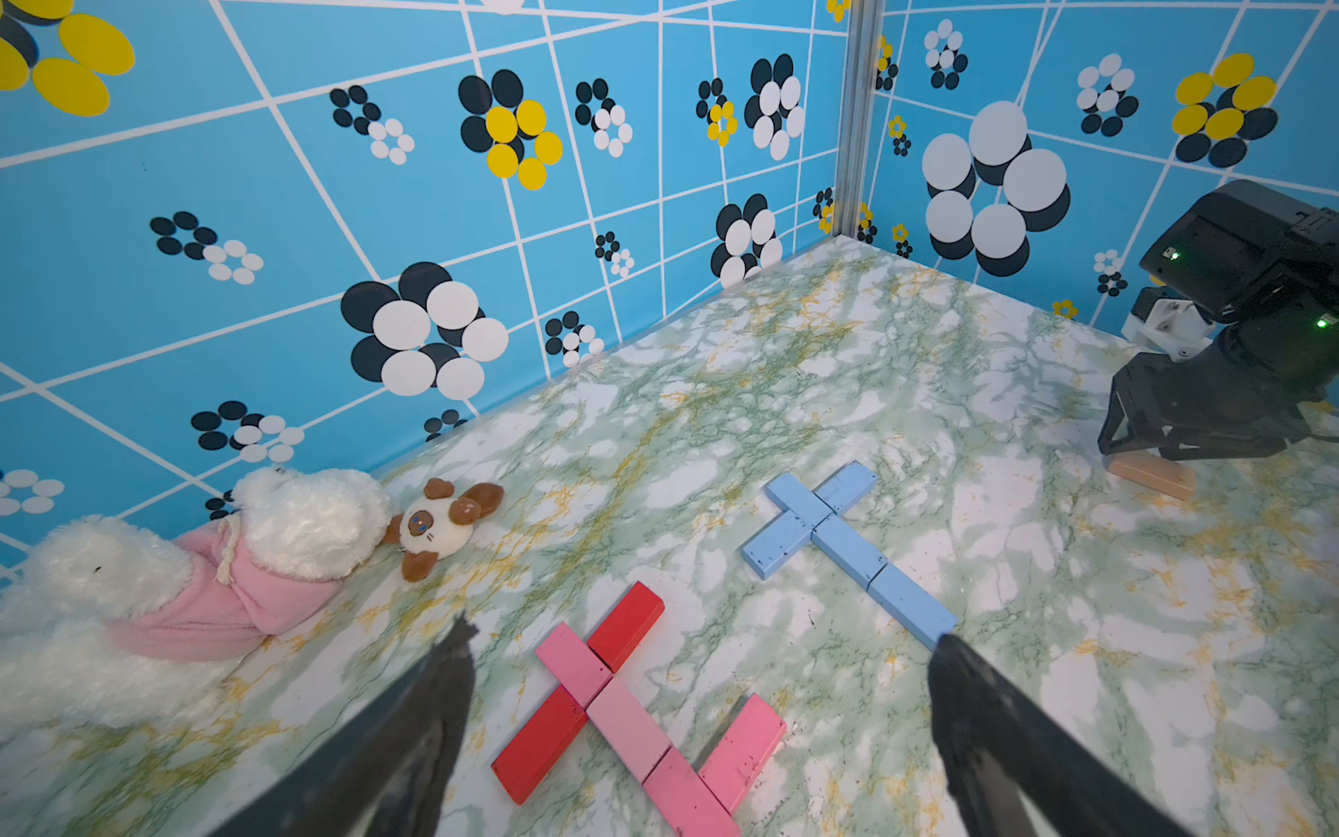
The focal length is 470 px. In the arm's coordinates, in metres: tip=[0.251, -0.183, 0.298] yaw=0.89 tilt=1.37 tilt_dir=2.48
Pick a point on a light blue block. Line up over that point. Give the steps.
Light blue block: pixel (858, 556)
Where the gripper would land: below the image
Offset right in the image: about 0.120 m
Offset up in the image: about 0.193 m
Image right, in the arm's axes = (cos(yaw), sin(yaw)) = (cos(0.89), sin(0.89)) = (0.629, 0.777)
Image up, in the arm's axes = (-sin(yaw), cos(yaw)) = (-0.777, 0.629)
Move = offset right * image right + offset up * image up = 0.120 * (0.629, 0.777) + 0.193 * (-0.777, 0.629) = (-0.074, 0.215) m
New position = tip + move = (0.251, -0.183) + (-0.074, 0.215) = (0.177, 0.032) m
Length of the move = sqrt((-0.074)^2 + 0.215^2) = 0.227 m
Lined up already (within 0.02 m)? 0.227 >= 0.02, so no
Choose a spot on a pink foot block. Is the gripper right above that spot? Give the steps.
Pink foot block: pixel (732, 768)
Where the gripper would land: below the image
Offset right in the image: about 0.002 m
Offset up in the image: about 0.055 m
Image right, in the arm's axes = (cos(yaw), sin(yaw)) = (cos(0.89), sin(0.89)) = (0.629, 0.777)
Image up, in the arm's axes = (-sin(yaw), cos(yaw)) = (-0.777, 0.629)
Move = offset right * image right + offset up * image up = 0.002 * (0.629, 0.777) + 0.055 * (-0.777, 0.629) = (-0.041, 0.036) m
New position = tip + move = (0.251, -0.183) + (-0.041, 0.036) = (0.210, -0.147) m
Length of the move = sqrt((-0.041)^2 + 0.036^2) = 0.055 m
Lined up (within 0.02 m)? 0.055 >= 0.02, so no
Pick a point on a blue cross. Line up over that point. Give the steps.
Blue cross: pixel (811, 510)
Where the gripper would land: below the image
Offset right in the image: about 0.090 m
Offset up in the image: about 0.240 m
Image right, in the arm's axes = (cos(yaw), sin(yaw)) = (cos(0.89), sin(0.89)) = (0.629, 0.777)
Image up, in the arm's axes = (-sin(yaw), cos(yaw)) = (-0.777, 0.629)
Move = offset right * image right + offset up * image up = 0.090 * (0.629, 0.777) + 0.240 * (-0.777, 0.629) = (-0.130, 0.221) m
New position = tip + move = (0.251, -0.183) + (-0.130, 0.221) = (0.121, 0.038) m
Length of the move = sqrt((-0.130)^2 + 0.221^2) = 0.256 m
Lined up already (within 0.02 m)? 0.256 >= 0.02, so no
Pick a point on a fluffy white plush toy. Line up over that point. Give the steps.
Fluffy white plush toy: pixel (132, 617)
Where the gripper would land: below the image
Offset right in the image: about -0.382 m
Offset up in the image: about 0.111 m
Image right, in the arm's axes = (cos(yaw), sin(yaw)) = (cos(0.89), sin(0.89)) = (0.629, 0.777)
Image up, in the arm's axes = (-sin(yaw), cos(yaw)) = (-0.777, 0.629)
Move = offset right * image right + offset up * image up = -0.382 * (0.629, 0.777) + 0.111 * (-0.777, 0.629) = (-0.327, -0.227) m
New position = tip + move = (0.251, -0.183) + (-0.327, -0.227) = (-0.076, -0.410) m
Length of the move = sqrt((-0.327)^2 + (-0.227)^2) = 0.398 m
Lined up already (within 0.02 m)? 0.398 >= 0.02, so no
